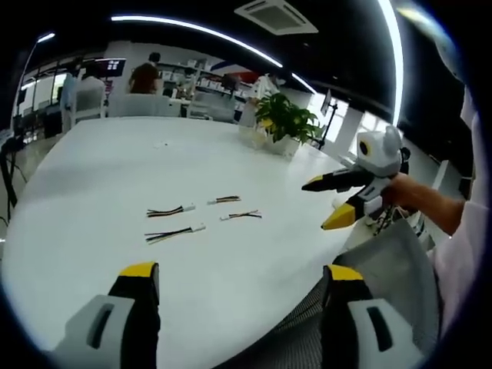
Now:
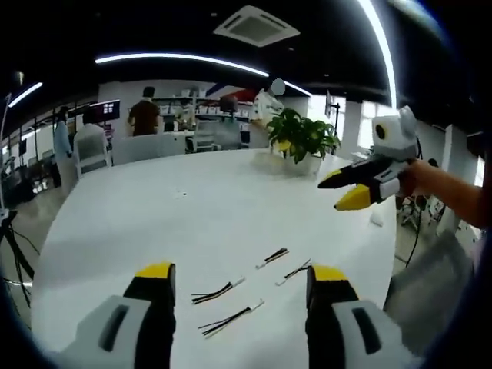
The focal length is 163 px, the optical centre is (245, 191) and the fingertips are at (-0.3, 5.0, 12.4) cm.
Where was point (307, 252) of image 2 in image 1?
[258, 204]
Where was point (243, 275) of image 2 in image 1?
[194, 203]
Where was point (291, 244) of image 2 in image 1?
[245, 196]
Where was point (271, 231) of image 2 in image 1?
[231, 182]
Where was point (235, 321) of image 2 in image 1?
[177, 236]
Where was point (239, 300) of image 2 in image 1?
[185, 221]
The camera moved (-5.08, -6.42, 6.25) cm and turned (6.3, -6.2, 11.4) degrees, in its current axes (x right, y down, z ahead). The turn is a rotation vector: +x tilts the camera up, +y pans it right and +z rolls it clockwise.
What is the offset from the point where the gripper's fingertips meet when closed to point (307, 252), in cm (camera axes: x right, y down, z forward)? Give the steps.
In image 1: (258, 204)
Lens distortion: too large to triangulate
Depth ≈ 30.5 cm
Right of the camera ≈ 13.1 cm
Down from the camera ≈ 12.8 cm
Offset = (right, down, depth) - fingertips = (13.1, 12.8, 30.5) - (-0.3, 5.0, 12.4) = (13.4, 7.8, 18.1) cm
If I closed now, would that point be between the fingertips? no
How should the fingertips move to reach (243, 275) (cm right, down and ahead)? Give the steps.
In image 1: (194, 203)
Lens distortion: too large to triangulate
Depth ≈ 24.9 cm
Right of the camera ≈ -0.2 cm
Down from the camera ≈ 14.1 cm
Offset = (right, down, depth) - fingertips = (-0.2, 14.1, 24.9) - (-0.3, 5.0, 12.4) = (0.1, 9.1, 12.5) cm
If I closed now, would that point be between the fingertips? no
